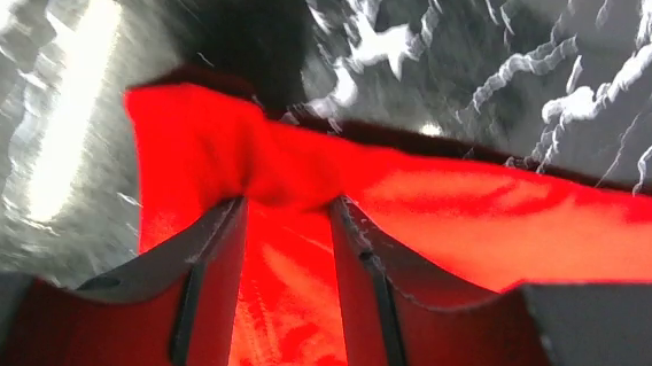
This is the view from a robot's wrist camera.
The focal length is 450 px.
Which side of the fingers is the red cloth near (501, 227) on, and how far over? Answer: Right by 8.4 centimeters
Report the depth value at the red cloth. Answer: 17.6 centimeters
